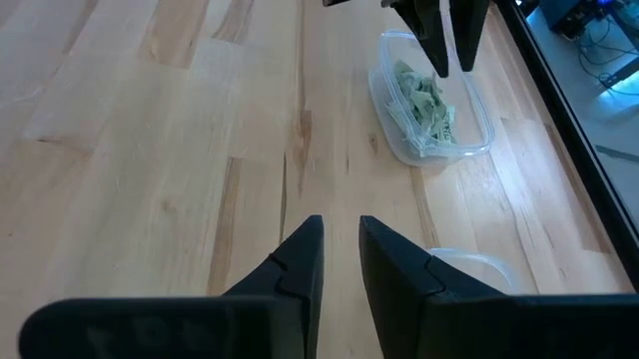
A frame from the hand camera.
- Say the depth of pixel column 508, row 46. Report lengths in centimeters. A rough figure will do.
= 50
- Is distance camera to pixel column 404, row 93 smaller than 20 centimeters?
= no
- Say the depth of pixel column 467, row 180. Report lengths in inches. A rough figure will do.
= 13
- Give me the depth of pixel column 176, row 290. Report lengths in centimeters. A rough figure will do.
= 19
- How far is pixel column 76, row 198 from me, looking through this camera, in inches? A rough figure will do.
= 8
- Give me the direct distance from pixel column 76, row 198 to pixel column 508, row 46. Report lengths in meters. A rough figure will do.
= 0.58
